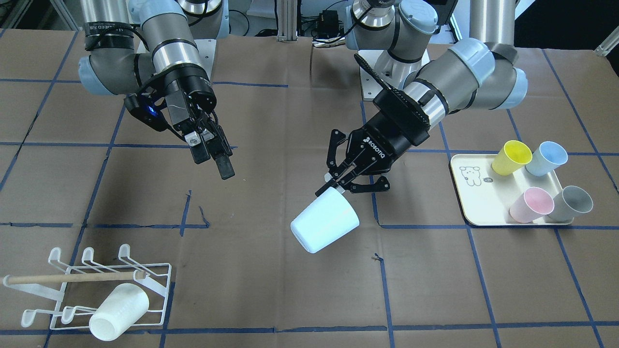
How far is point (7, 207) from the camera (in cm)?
83.8
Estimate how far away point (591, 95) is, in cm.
114.2
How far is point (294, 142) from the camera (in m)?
0.98
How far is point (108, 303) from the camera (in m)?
0.60
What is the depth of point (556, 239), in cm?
86.9
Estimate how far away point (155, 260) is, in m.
0.80
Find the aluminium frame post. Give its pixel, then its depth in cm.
(287, 9), 109.2 cm
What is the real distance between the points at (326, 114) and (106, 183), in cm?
64.4
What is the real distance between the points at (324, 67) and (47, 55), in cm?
91.8
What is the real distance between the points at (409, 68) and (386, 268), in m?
0.62
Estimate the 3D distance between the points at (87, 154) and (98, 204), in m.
0.17
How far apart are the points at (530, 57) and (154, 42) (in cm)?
126.7
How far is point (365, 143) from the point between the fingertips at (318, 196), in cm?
10.9
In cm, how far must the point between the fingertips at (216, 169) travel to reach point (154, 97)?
16.7
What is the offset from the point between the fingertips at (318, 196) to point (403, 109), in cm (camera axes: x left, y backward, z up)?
-10.9, 8.4, 11.8
